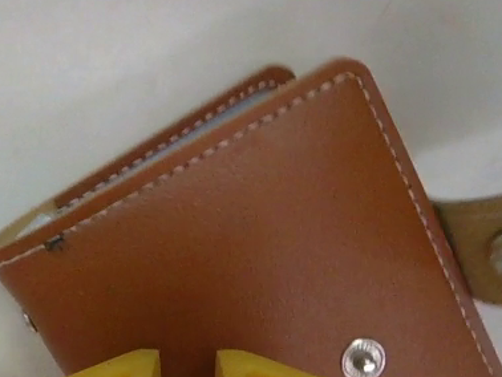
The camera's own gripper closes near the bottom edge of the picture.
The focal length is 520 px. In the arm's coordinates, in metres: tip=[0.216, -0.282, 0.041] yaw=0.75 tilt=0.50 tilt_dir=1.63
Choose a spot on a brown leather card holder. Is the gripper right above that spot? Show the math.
Brown leather card holder: pixel (268, 228)
Going straight down, the gripper lands at: (187, 373)
Error right in the picture ≈ 0.014 m
Error up in the picture ≈ 0.025 m
Picture right, in the arm's axes = (cos(yaw), sin(yaw)) = (cos(0.75), sin(0.75)) = (0.732, 0.682)
Picture up, in the arm's axes = (-sin(yaw), cos(yaw)) = (-0.682, 0.732)
Move = error right × picture right + error up × picture up = 0.014 × (0.732, 0.682) + 0.025 × (-0.682, 0.732) = (-0.007, 0.028) m
Target = tip + move = (0.216, -0.282) + (-0.007, 0.028) = (0.209, -0.254) m
Distance to move = √((-0.007)² + 0.028²) = 0.029 m
Lined up (within 0.02 m)? 0.029 ≥ 0.02, so no
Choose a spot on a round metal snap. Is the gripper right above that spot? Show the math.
Round metal snap: pixel (363, 360)
Going straight down, the gripper lands at: (187, 373)
Error right in the picture ≈ 0.032 m
Error up in the picture ≈ 0.000 m
Picture right, in the arm's axes = (cos(yaw), sin(yaw)) = (cos(0.75), sin(0.75)) = (0.732, 0.682)
Picture up, in the arm's axes = (-sin(yaw), cos(yaw)) = (-0.682, 0.732)
Move = error right × picture right + error up × picture up = 0.032 × (0.732, 0.682) + 0.000 × (-0.682, 0.732) = (0.023, 0.022) m
Target = tip + move = (0.216, -0.282) + (0.023, 0.022) = (0.239, -0.260) m
Distance to move = √(0.023² + 0.022²) = 0.032 m
Lined up (within 0.02 m)? 0.032 ≥ 0.02, so no
